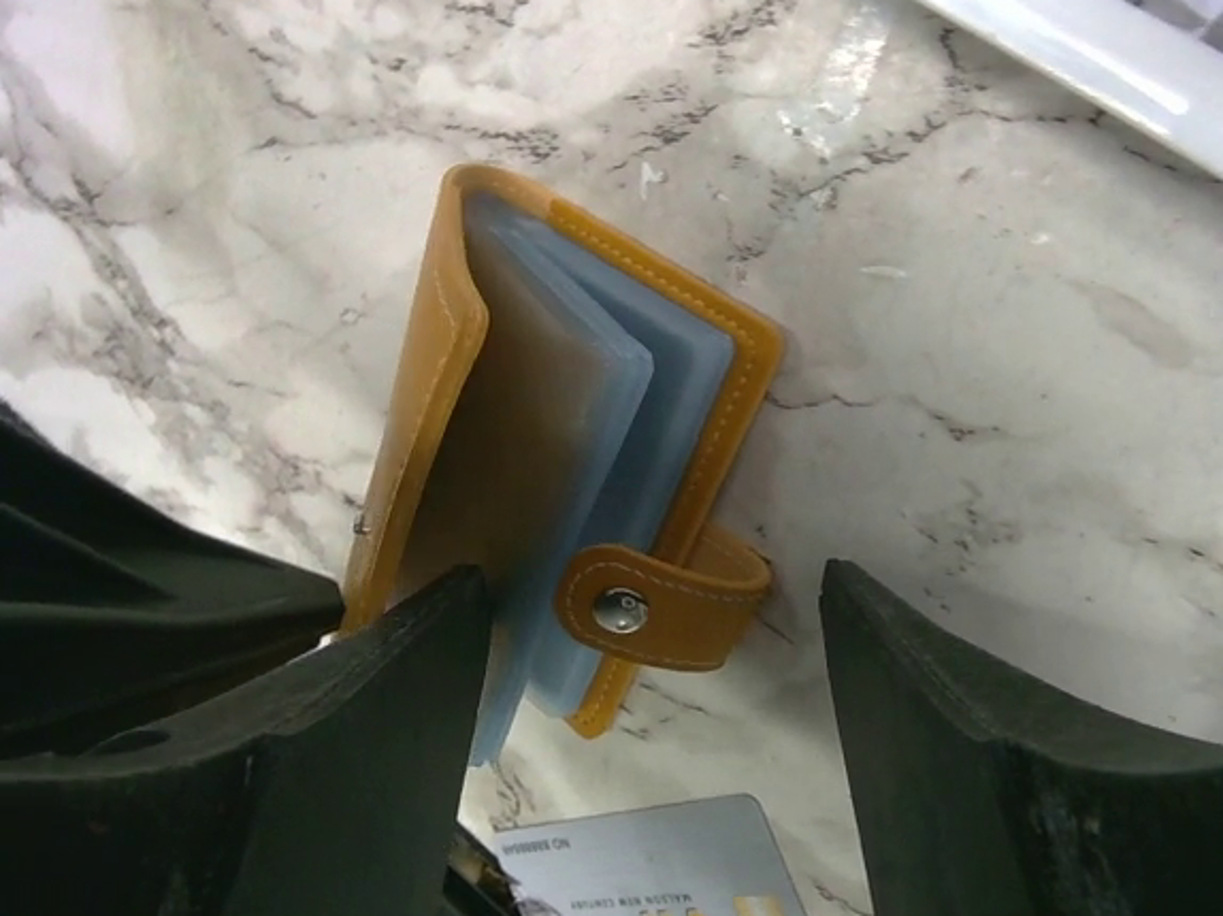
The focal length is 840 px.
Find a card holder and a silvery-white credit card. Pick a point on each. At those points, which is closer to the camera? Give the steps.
Card holder: pixel (580, 386), depth ≈ 12.5 cm
Silvery-white credit card: pixel (670, 895), depth ≈ 19.0 cm
Compare the depths: 12.5 < 19.0
Answer: card holder
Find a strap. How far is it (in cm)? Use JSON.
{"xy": [697, 603], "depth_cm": 14.3}
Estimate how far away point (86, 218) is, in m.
0.27
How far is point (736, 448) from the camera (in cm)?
15.5
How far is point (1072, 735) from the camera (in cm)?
7.2
